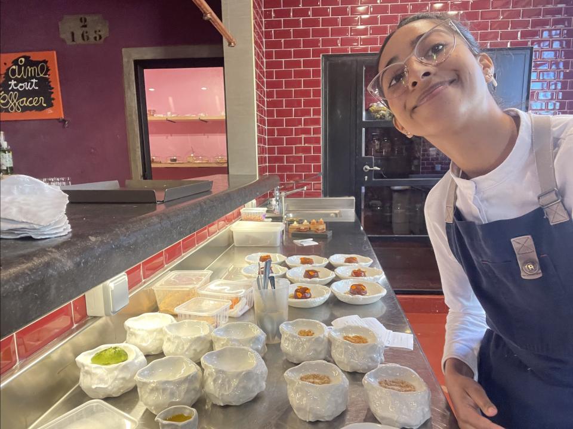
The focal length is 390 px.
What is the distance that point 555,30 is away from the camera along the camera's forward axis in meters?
3.91

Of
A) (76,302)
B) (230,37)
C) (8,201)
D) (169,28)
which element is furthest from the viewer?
(169,28)

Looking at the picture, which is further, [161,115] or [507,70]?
[161,115]

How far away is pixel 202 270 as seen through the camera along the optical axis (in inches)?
74.9

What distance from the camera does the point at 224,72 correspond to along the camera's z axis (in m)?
3.28

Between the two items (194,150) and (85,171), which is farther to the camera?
(194,150)

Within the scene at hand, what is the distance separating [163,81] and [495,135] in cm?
595

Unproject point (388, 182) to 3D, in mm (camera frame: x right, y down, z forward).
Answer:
(1139, -355, 4336)

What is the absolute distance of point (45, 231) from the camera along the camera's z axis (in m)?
0.56

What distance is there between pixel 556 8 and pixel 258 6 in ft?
9.68

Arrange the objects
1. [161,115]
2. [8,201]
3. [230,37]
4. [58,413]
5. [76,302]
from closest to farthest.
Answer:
[8,201]
[58,413]
[76,302]
[230,37]
[161,115]

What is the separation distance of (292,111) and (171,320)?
10.9 ft

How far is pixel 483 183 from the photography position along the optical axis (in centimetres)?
119

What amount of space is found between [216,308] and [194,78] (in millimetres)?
5518

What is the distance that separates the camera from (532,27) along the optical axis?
3924 millimetres

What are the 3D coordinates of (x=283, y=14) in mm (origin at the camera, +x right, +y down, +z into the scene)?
(-28, -2088, 4051)

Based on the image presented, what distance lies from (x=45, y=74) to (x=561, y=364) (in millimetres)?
4579

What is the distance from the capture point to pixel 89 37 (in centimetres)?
391

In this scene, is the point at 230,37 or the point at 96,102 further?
the point at 96,102

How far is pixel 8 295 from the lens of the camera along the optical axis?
1.33 ft

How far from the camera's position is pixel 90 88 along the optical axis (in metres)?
3.97

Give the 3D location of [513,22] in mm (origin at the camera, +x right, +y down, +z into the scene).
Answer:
(2285, -1942, 3932)

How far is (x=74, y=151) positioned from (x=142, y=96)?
924mm
